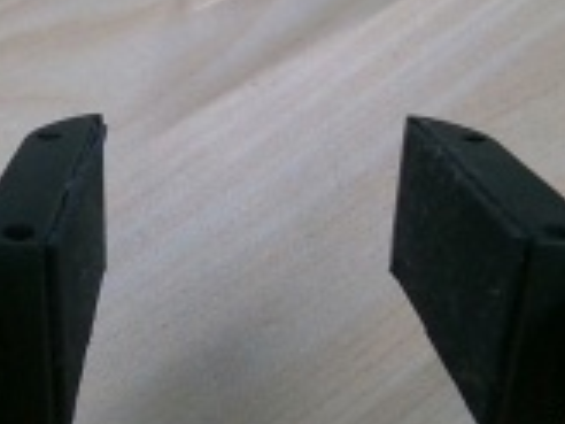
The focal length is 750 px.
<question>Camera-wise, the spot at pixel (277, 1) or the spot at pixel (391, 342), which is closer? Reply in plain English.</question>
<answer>Of the spot at pixel (277, 1) and the spot at pixel (391, 342), the lower depth value goes to the spot at pixel (391, 342).</answer>
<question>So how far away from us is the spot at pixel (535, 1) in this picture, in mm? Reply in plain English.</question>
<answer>From the lens, the spot at pixel (535, 1) is about 180 mm away.</answer>
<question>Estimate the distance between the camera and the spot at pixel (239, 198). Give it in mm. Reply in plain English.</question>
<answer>The spot at pixel (239, 198) lies at roughly 148 mm from the camera.</answer>
